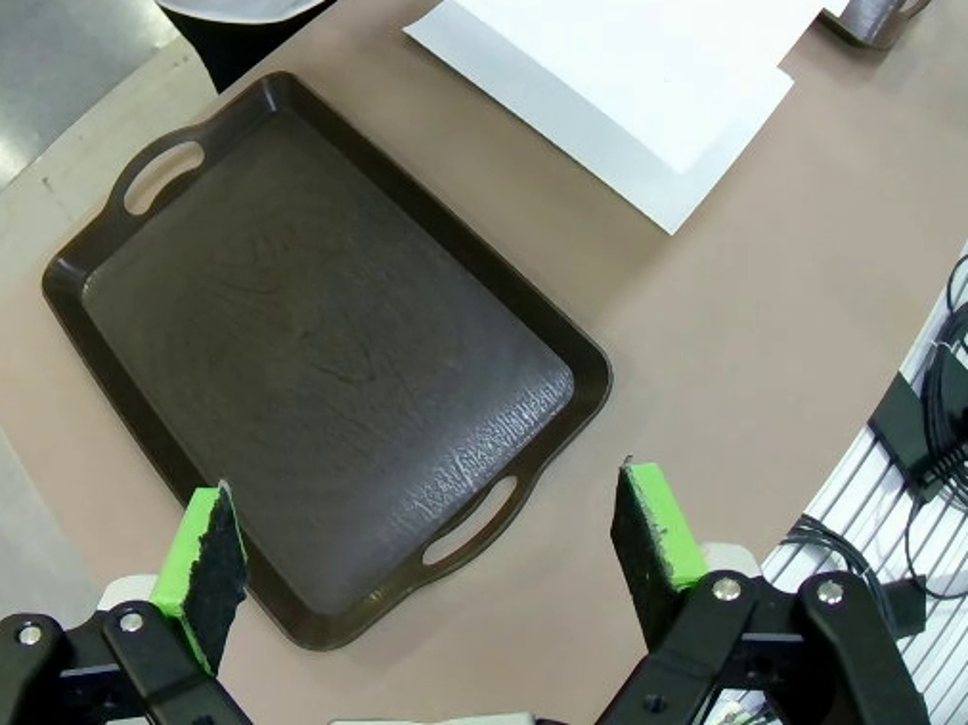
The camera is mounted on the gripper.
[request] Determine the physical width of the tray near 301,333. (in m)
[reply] 0.290
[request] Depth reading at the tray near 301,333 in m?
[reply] 0.520
